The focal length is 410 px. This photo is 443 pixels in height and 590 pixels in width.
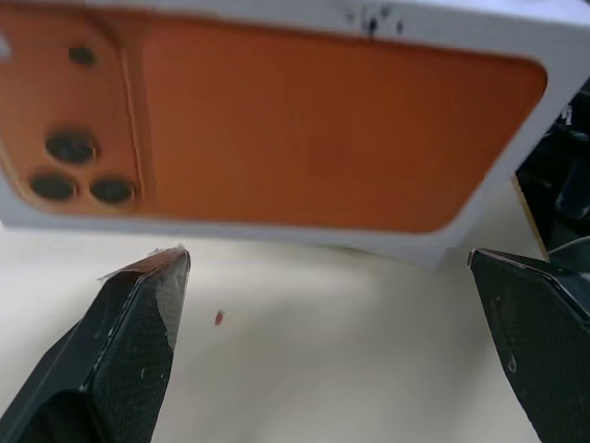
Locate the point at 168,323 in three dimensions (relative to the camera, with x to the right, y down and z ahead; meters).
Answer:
(-0.026, 0.022, 0.085)

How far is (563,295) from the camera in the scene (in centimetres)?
6.9

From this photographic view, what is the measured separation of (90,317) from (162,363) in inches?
0.83

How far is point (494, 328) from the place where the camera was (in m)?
0.091

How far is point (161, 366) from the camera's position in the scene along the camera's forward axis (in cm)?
8.0

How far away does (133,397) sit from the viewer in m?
0.066

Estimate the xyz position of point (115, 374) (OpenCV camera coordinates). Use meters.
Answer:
(-0.027, 0.023, 0.061)

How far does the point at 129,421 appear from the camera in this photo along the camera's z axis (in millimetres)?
65

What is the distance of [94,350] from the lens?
2.33 inches

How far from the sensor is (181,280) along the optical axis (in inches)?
3.72

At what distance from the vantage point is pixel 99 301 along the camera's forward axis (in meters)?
0.068

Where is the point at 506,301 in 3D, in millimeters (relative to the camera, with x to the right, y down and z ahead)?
(44, 17, 87)

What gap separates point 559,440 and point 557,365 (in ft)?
0.043

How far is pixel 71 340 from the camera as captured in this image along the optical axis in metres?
0.061
